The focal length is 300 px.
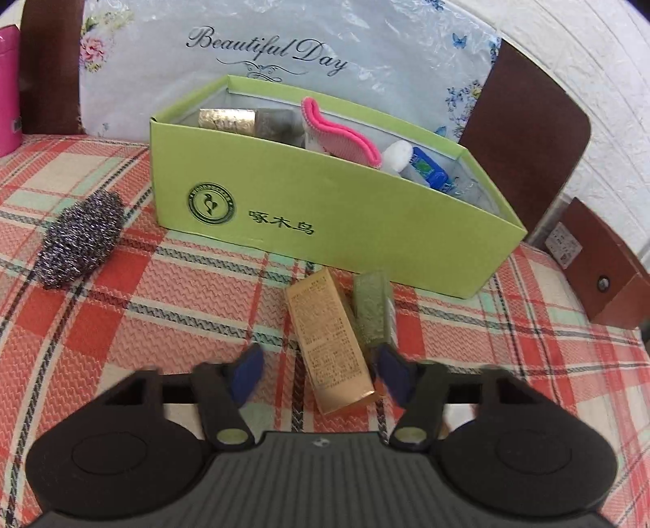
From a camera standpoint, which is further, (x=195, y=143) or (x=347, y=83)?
(x=347, y=83)

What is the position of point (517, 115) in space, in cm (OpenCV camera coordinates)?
(24.5, -19.8, 27.7)

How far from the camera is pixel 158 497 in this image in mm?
37

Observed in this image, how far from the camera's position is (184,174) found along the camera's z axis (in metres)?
0.17

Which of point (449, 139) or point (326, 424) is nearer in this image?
point (326, 424)

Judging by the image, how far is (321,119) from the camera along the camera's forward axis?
0.17m

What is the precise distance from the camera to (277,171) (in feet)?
0.56

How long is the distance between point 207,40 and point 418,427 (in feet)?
1.17

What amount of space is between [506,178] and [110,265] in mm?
452

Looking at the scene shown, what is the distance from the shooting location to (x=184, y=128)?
0.495ft

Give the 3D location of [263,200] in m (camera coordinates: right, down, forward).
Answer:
(-0.037, -0.048, 0.189)

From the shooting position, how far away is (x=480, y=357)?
0.22m

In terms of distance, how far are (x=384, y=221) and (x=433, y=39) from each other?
8.94 inches

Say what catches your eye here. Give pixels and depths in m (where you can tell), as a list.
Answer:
- gold-foil carton (228, 120): 0.162 m
- pink brush (337, 132): 0.169 m
- blue-capped bottle (427, 169)

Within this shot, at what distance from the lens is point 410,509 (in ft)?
0.13

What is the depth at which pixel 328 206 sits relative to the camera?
190mm

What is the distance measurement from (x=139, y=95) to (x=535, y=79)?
18.89 inches

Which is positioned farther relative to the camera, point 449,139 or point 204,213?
point 449,139
